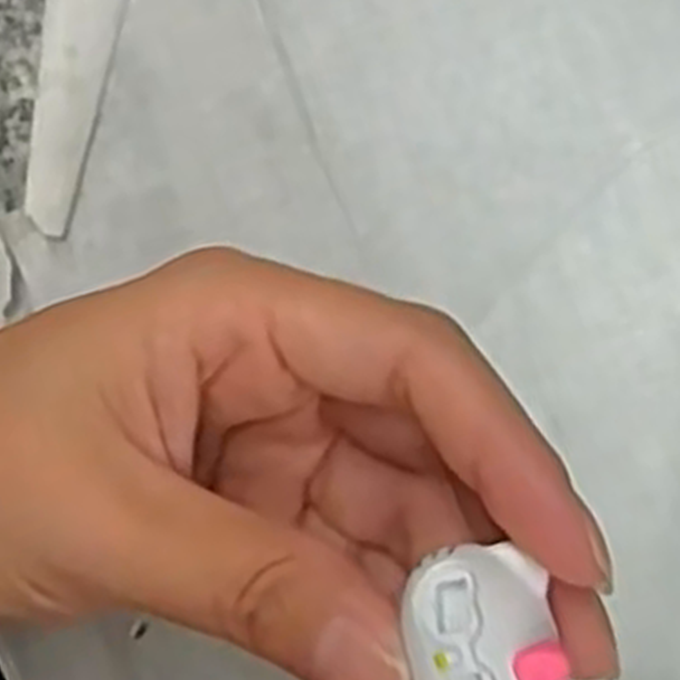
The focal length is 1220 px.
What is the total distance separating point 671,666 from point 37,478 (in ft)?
0.467

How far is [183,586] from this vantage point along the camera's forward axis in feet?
0.585

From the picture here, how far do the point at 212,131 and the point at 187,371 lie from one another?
0.308ft

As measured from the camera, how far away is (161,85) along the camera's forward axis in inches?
10.53

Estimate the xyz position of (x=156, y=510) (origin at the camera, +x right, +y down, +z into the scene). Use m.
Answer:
(-0.026, 0.024, 0.181)

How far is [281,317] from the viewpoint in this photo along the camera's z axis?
0.605 feet

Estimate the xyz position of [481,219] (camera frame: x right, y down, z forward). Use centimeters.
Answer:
(3.1, -2.6, 26.6)

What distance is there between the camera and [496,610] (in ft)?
0.551

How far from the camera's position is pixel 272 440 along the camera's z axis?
0.207 m

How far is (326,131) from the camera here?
0.266 m

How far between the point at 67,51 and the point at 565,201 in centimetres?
11.5

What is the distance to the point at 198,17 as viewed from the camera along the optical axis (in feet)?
0.874

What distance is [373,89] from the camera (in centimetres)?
26.7

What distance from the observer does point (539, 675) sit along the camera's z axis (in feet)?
0.546

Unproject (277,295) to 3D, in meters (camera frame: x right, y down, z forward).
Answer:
(-0.009, -0.007, 0.187)

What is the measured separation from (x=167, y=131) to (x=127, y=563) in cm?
11.7
